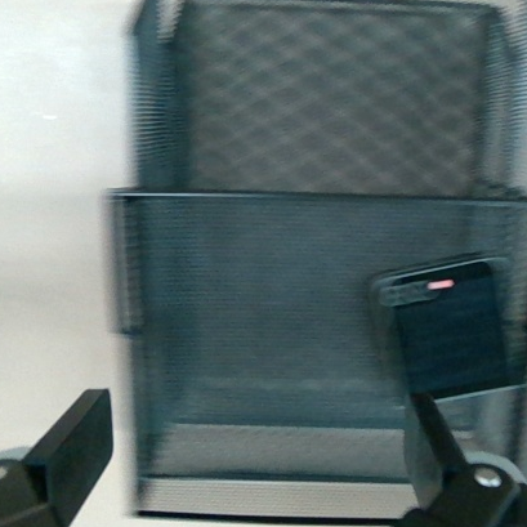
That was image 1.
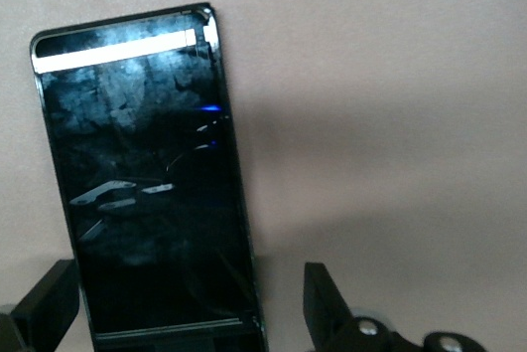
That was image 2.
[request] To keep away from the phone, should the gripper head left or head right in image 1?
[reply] left
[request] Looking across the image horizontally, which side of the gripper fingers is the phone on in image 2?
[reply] left
